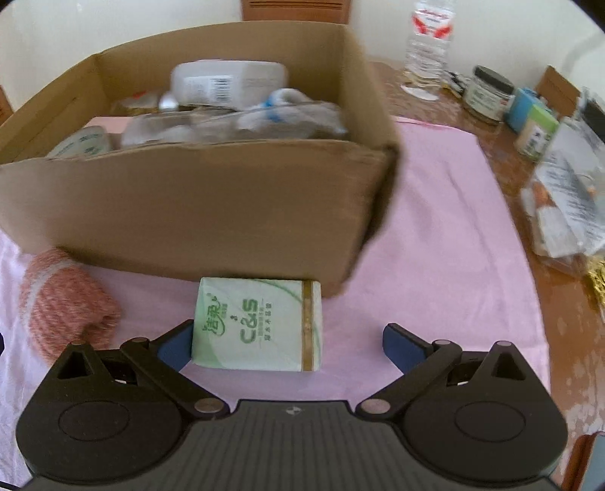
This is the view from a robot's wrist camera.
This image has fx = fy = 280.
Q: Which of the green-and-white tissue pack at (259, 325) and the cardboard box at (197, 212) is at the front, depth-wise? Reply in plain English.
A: Depth-wise, of the green-and-white tissue pack at (259, 325) and the cardboard box at (197, 212), the nearer is the cardboard box.
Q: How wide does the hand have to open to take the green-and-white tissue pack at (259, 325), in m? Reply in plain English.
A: From the image, the width of the green-and-white tissue pack at (259, 325) is estimated at 0.058 m.
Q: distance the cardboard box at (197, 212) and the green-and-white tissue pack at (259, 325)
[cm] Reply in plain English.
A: The 3D distance between the cardboard box at (197, 212) and the green-and-white tissue pack at (259, 325) comes to 5.5 cm.
